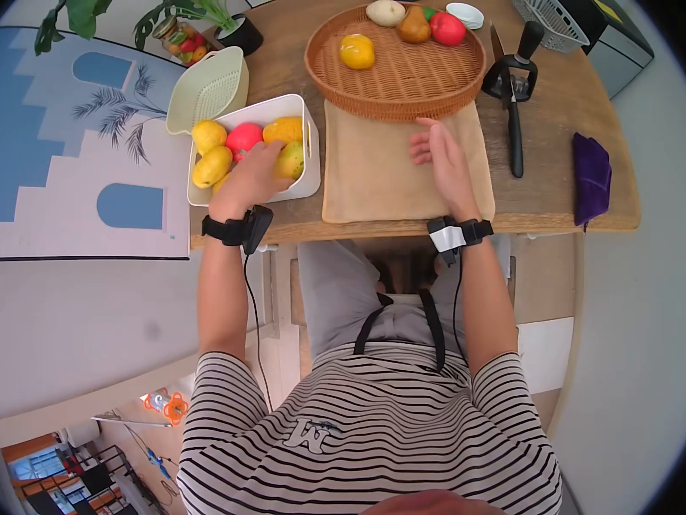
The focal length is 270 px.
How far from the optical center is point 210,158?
0.413 meters

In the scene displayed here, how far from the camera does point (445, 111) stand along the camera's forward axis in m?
0.368

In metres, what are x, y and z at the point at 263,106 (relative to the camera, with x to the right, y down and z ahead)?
(-0.135, -0.268, 0.394)

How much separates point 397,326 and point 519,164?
0.366 metres

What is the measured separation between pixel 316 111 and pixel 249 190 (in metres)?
0.263

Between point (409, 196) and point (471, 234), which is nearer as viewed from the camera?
point (471, 234)

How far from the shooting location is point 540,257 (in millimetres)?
1010

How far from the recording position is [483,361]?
1.065 feet

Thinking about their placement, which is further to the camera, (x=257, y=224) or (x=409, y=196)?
(x=409, y=196)

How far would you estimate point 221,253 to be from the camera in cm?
30.8

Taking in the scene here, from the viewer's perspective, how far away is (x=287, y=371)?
3.966 feet

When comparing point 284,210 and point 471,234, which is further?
point 284,210

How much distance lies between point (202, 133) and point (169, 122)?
0.679ft

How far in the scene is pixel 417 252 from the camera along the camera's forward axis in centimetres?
107.0

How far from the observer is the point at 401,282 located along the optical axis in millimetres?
1061

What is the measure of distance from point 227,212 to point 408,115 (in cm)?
30.9

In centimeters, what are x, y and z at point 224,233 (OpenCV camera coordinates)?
(-14.7, -3.0, 30.3)

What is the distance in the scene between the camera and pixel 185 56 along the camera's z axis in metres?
0.417

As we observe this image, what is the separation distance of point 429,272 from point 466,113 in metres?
0.728

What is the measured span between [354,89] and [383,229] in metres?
0.267

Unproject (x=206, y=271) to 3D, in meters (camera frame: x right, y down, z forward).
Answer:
(-0.181, 0.019, 0.317)
